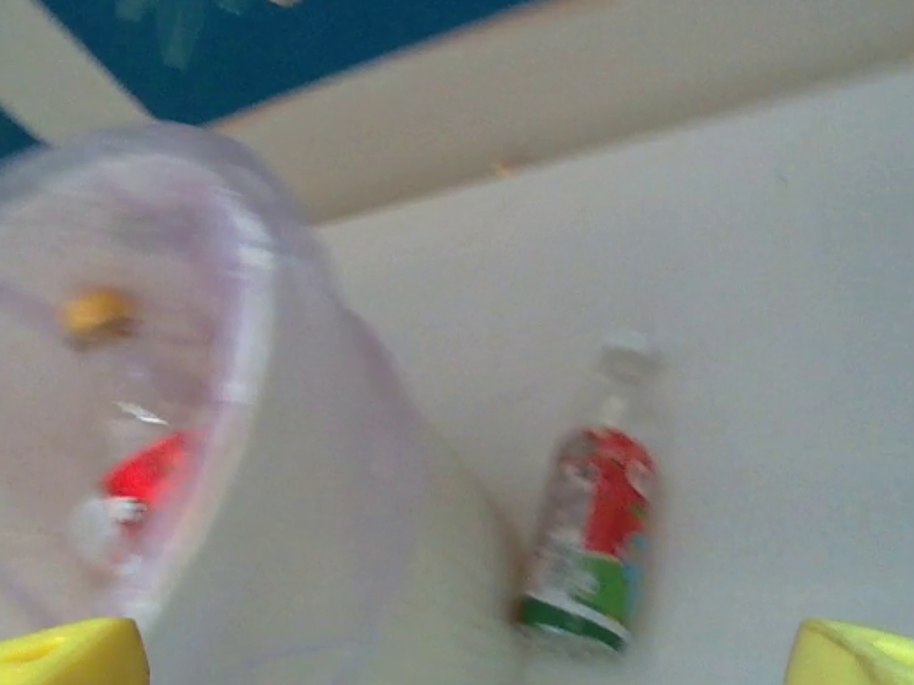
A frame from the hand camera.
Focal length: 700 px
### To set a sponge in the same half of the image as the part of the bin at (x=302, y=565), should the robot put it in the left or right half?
left

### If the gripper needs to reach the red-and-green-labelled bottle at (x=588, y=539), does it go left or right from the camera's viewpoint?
right

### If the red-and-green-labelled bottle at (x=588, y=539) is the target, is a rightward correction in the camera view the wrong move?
no

